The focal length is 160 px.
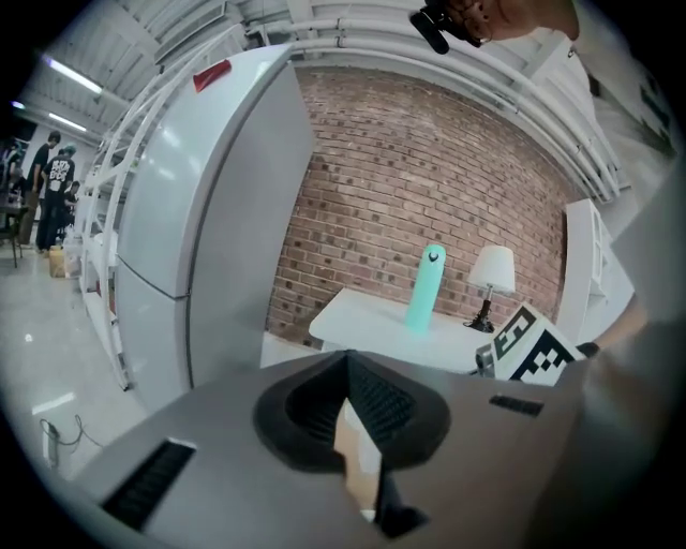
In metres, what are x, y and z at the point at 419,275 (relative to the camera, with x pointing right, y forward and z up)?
(0.195, 0.397, -0.002)

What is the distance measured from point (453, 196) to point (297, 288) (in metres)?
1.04

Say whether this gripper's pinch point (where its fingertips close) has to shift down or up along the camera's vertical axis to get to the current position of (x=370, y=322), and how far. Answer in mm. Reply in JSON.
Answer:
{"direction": "down", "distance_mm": 61}

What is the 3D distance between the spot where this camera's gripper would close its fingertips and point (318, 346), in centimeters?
82.5

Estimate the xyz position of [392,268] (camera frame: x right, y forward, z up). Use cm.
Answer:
(25.1, 81.7, 2.9)

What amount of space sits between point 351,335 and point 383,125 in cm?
118.3

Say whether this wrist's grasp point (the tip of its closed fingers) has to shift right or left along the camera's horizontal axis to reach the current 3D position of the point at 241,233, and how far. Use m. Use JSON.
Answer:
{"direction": "left", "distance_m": 0.334}

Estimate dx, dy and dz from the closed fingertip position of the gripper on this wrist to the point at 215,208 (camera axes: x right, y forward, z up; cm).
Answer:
(-33.0, 21.7, 21.9)

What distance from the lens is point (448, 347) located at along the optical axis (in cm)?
30.8

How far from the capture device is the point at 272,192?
1.811 feet

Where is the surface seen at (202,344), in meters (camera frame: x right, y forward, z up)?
(-0.419, 0.362, -0.208)

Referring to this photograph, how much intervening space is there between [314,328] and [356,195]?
0.77m

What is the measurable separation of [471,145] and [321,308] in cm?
145.6

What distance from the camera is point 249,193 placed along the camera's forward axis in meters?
0.43

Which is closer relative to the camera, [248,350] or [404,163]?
[248,350]

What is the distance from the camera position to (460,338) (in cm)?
39.6

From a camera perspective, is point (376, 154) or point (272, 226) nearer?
point (272, 226)

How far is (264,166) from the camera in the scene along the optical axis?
1.462 feet

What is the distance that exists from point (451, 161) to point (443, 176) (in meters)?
0.15

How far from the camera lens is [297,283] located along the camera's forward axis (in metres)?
0.84

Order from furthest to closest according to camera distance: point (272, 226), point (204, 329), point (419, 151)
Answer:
point (419, 151)
point (272, 226)
point (204, 329)

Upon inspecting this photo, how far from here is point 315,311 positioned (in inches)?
33.16

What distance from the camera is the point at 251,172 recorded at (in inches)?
15.79

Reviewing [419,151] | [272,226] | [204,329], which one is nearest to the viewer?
[204,329]

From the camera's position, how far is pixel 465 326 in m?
0.58

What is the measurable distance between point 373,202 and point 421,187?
298 millimetres
